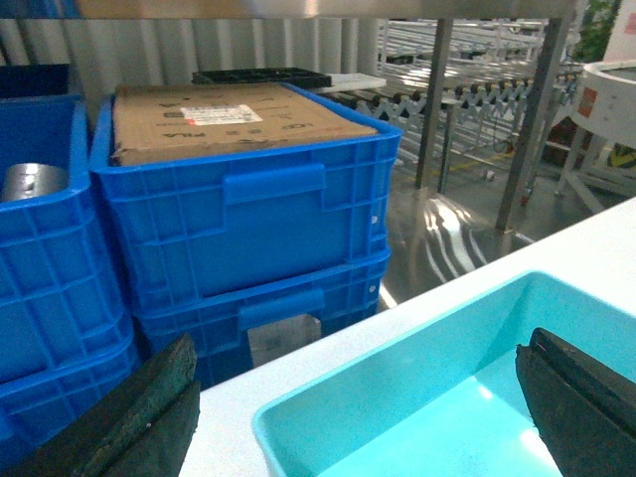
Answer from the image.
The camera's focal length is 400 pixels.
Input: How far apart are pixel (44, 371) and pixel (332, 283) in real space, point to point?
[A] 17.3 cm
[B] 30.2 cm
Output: [B] 30.2 cm
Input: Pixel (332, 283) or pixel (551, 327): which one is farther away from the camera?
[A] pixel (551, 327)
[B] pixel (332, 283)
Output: [B] pixel (332, 283)
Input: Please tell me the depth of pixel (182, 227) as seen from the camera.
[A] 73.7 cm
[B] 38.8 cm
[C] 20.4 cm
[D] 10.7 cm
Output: [B] 38.8 cm
